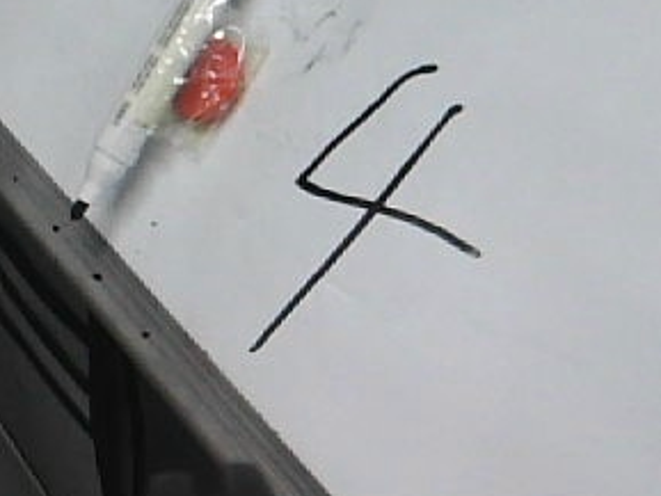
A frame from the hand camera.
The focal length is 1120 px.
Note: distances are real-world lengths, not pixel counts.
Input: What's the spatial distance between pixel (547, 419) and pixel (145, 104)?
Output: A string stretched from pixel (547, 419) to pixel (145, 104) would measure 162 mm.
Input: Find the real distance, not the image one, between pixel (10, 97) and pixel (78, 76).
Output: In the real scene, pixel (10, 97) and pixel (78, 76) are separated by 37 mm, point to point.
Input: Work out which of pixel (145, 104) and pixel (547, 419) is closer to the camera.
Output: Of pixel (547, 419) and pixel (145, 104), the one nearer the lens is pixel (547, 419).
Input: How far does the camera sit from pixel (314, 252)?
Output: The depth of pixel (314, 252) is 336 mm.
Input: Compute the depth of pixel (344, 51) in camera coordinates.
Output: By my estimate, pixel (344, 51) is 347 mm from the camera.
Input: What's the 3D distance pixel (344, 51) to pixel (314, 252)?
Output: The 3D distance between pixel (344, 51) and pixel (314, 252) comes to 64 mm.
